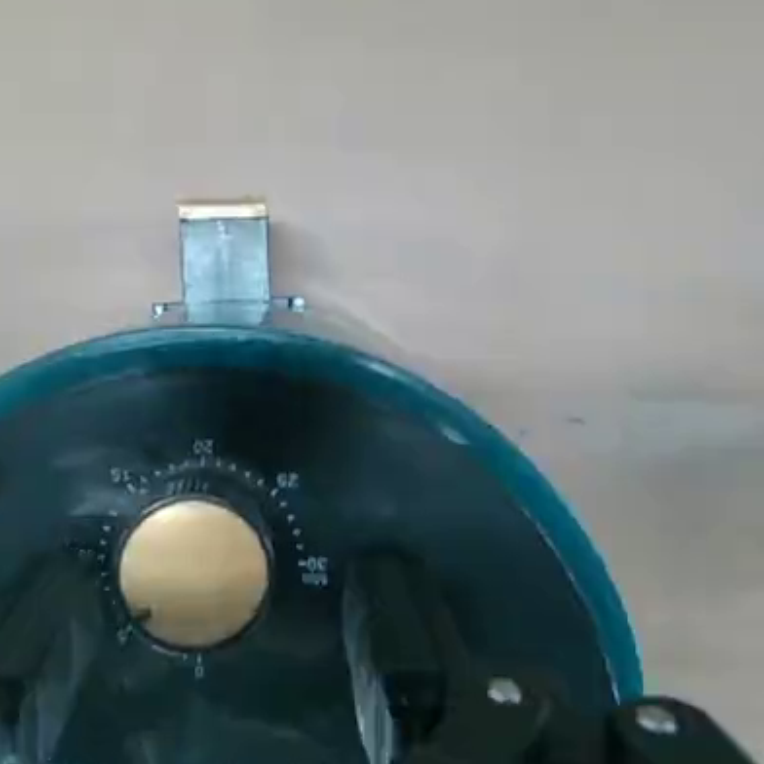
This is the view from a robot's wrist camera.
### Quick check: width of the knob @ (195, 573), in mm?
31

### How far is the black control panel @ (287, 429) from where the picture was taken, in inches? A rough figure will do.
7

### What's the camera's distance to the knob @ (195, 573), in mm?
155

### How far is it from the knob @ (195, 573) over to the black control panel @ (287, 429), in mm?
38

